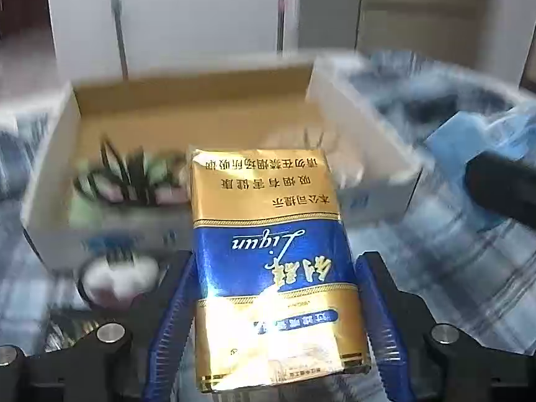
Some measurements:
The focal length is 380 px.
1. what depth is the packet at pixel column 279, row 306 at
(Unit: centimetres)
About 10.7 cm.
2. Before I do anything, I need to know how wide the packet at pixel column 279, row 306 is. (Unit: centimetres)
About 4.9 cm.
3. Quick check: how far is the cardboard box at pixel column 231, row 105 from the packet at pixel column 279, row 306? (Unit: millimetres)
About 281 mm.
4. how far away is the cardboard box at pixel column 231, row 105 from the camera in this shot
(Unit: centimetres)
About 36.6 cm.
